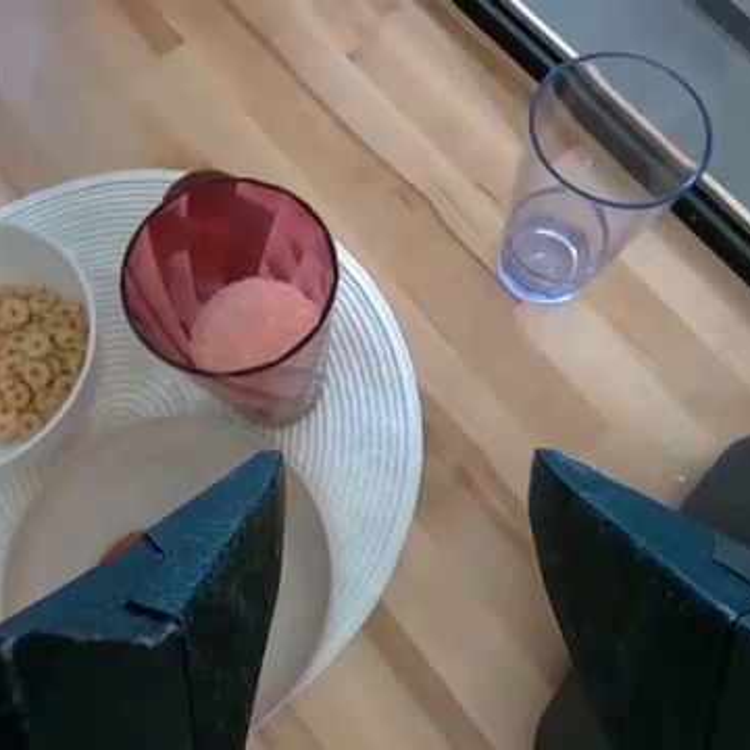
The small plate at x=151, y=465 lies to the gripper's left.
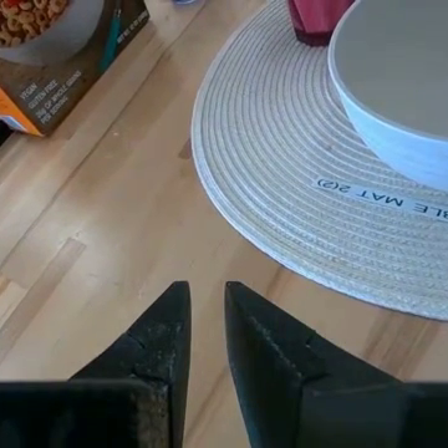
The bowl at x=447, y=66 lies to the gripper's right.
